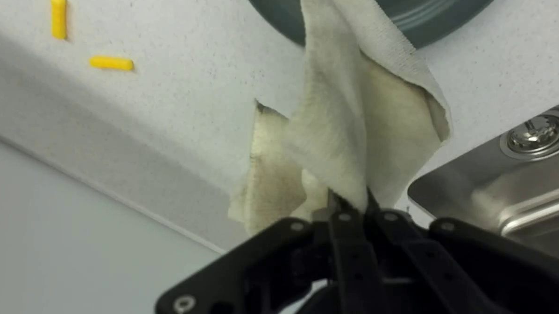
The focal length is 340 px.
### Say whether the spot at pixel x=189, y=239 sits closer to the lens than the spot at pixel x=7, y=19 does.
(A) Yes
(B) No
(B)

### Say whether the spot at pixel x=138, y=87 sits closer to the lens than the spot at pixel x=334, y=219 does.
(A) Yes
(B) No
(B)

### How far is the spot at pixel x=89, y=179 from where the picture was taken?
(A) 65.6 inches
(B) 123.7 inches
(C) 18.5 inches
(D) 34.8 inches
(C)

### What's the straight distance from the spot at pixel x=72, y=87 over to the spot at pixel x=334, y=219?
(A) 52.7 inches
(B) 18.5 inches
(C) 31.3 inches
(B)

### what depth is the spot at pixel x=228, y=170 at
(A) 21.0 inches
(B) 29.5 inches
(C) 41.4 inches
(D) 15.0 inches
(A)

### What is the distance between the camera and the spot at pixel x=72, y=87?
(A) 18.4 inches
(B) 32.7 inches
(A)

